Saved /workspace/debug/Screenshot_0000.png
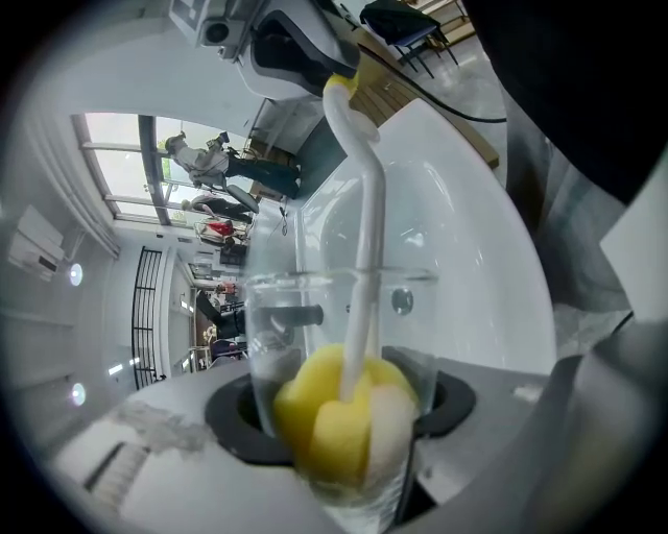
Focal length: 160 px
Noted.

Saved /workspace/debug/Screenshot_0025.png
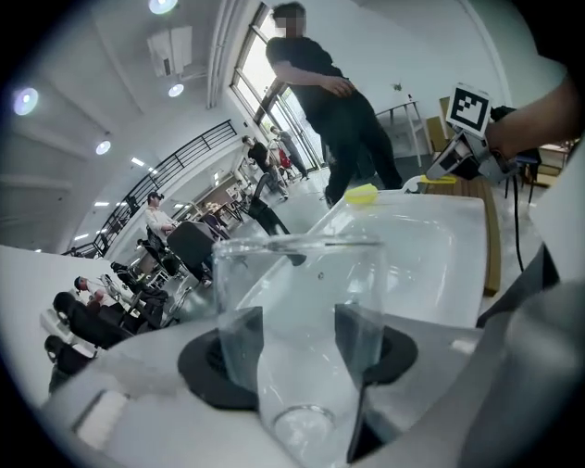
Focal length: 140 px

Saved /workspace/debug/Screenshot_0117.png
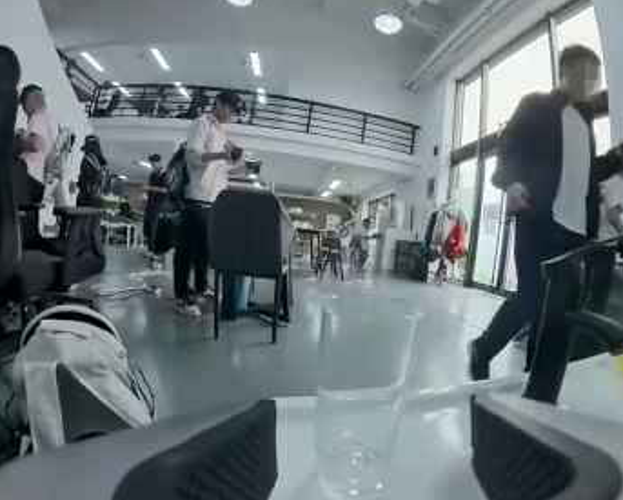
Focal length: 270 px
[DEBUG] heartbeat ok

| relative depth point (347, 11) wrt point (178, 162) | 2.92 m |
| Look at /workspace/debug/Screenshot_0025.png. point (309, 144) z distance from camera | 3.43 m |
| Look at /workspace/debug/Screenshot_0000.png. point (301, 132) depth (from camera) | 1.74 m |
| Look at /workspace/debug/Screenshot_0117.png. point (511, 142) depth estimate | 0.95 m |
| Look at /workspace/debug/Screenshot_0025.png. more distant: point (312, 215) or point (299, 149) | point (299, 149) |
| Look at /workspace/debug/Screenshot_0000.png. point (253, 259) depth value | 3.30 m |
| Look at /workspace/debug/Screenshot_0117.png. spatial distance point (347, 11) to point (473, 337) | 6.61 m |
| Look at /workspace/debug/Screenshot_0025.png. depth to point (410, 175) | 1.28 m |
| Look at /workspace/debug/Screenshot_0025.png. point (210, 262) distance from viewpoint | 1.68 m |
